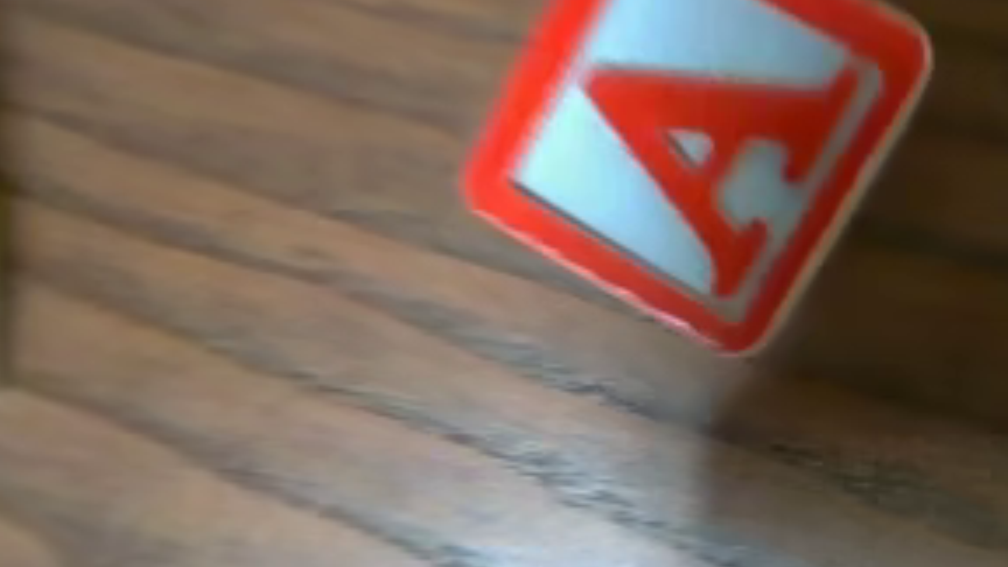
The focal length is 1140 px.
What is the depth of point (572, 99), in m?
0.093
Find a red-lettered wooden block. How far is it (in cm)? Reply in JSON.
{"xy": [719, 78], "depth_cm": 8.9}
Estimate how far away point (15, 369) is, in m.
0.149
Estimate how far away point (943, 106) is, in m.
0.113
